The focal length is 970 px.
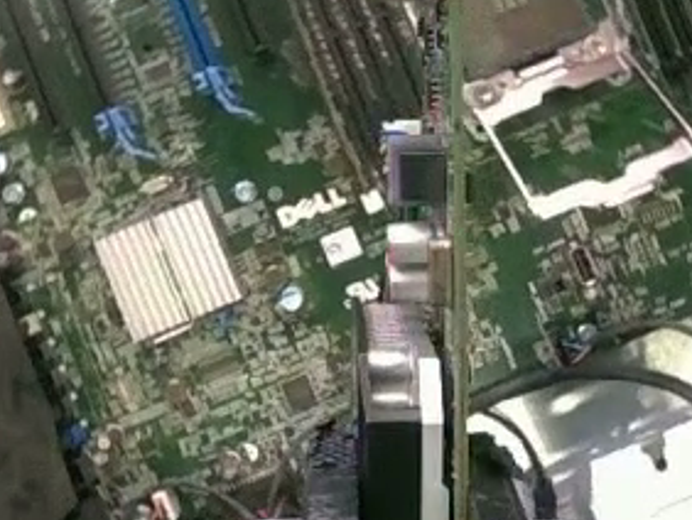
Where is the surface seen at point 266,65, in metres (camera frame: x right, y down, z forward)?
(-0.030, -0.075, 0.365)

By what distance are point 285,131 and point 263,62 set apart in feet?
0.090

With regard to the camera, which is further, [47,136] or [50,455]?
[47,136]

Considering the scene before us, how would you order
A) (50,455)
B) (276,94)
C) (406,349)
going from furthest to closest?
1. (276,94)
2. (50,455)
3. (406,349)

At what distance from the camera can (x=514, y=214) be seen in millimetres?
367

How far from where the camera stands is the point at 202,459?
1.232ft

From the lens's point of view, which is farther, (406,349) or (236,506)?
(236,506)

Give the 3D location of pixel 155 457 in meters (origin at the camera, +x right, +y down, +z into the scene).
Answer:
(-0.072, 0.074, 0.376)

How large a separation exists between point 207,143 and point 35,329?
0.313 feet

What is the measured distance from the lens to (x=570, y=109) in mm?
364

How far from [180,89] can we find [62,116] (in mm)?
46

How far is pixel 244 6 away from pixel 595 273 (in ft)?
0.544

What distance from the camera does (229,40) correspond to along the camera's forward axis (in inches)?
14.32

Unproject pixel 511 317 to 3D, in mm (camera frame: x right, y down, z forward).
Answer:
(63, 21, 370)

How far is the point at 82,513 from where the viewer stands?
13.95 inches

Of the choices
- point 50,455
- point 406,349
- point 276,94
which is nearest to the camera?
point 406,349

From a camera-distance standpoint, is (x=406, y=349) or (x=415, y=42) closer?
(x=406, y=349)

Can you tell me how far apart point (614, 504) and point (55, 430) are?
20.5cm

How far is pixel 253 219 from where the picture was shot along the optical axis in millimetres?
369

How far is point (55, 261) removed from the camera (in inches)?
14.63

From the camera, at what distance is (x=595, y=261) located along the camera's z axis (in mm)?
366

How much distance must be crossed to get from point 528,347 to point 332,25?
0.143 metres

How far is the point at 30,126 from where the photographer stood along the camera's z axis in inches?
14.48
